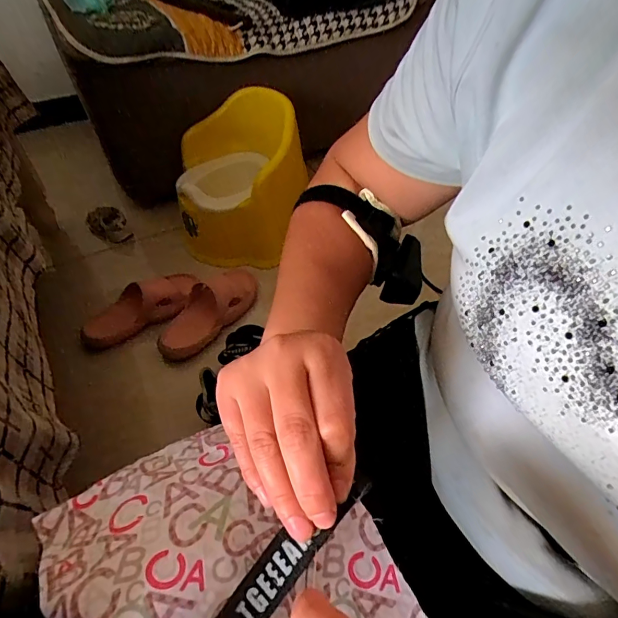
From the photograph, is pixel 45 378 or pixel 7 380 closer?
pixel 7 380

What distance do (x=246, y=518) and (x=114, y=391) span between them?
624 millimetres

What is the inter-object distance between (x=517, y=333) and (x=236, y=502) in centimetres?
17.8

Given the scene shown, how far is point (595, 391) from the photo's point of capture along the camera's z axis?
0.180 m

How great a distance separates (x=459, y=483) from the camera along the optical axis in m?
0.285

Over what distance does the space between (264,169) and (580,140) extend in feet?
2.681

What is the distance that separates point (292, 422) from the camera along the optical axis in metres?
0.184

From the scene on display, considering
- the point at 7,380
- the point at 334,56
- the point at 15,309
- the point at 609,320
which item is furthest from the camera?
the point at 334,56

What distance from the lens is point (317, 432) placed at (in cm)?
18.3

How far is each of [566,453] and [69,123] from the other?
5.054 feet

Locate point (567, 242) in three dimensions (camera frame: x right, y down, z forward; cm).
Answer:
(11.6, -3.0, 18.7)

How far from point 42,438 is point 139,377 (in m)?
0.385

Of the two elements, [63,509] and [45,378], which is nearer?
[63,509]

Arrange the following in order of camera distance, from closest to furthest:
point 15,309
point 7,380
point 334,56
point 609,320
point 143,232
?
point 609,320, point 7,380, point 15,309, point 334,56, point 143,232

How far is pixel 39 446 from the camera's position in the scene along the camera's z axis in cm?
40.2

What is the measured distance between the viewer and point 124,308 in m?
0.854

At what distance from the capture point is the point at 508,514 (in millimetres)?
265

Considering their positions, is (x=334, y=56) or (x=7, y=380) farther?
(x=334, y=56)

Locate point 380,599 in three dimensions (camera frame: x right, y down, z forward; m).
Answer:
(0.040, 0.161, 0.230)

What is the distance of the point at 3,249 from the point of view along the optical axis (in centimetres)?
55.4

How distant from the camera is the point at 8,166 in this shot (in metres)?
0.712

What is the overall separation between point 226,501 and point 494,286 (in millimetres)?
189

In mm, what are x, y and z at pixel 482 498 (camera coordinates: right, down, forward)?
(114, 125, 274)
